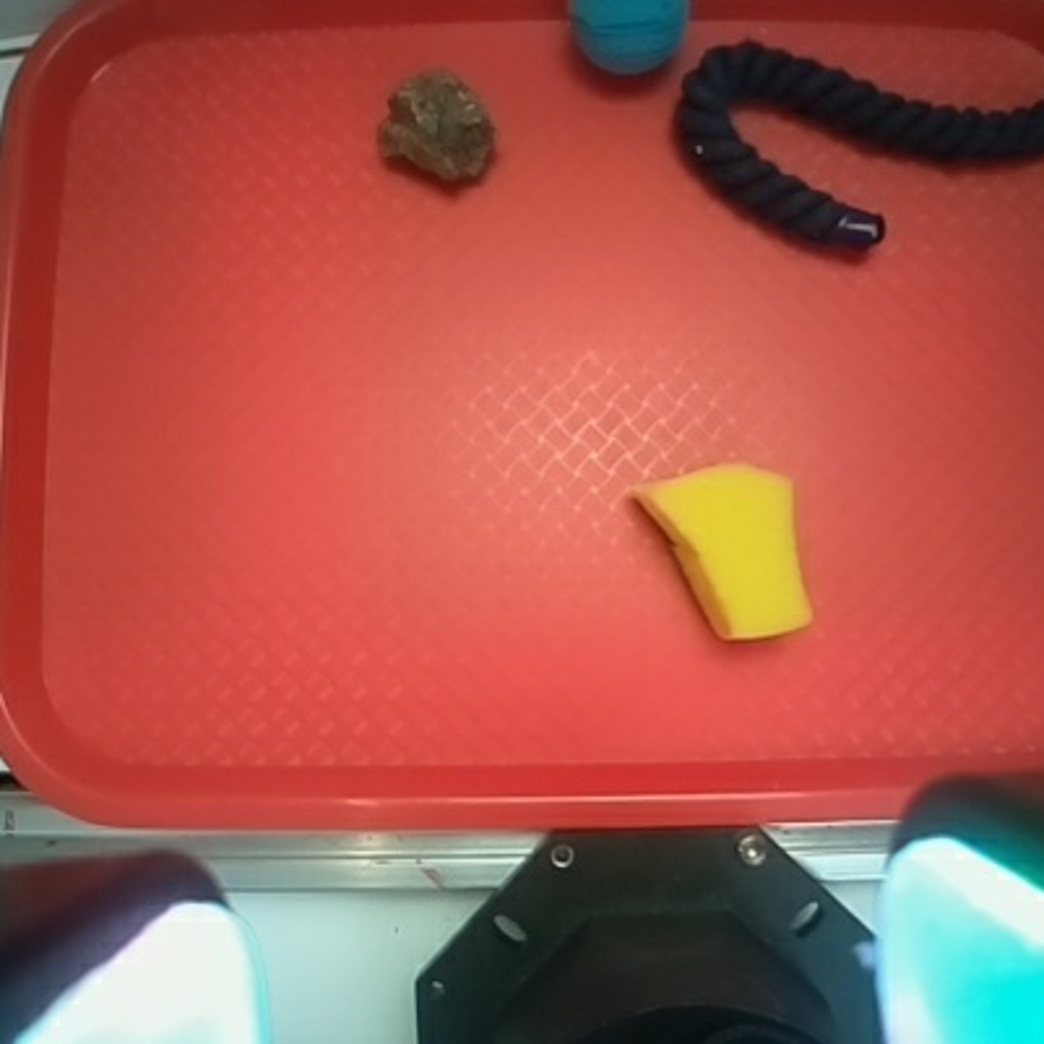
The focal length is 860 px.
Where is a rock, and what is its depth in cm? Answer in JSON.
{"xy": [436, 126], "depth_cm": 27.4}
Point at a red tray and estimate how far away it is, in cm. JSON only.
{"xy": [574, 784], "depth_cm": 27.5}
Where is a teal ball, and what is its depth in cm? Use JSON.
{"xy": [628, 11], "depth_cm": 26.7}
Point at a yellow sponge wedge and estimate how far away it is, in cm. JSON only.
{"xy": [732, 550], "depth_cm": 27.1}
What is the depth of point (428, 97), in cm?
27.2
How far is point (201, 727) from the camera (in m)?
0.281
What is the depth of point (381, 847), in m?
0.281
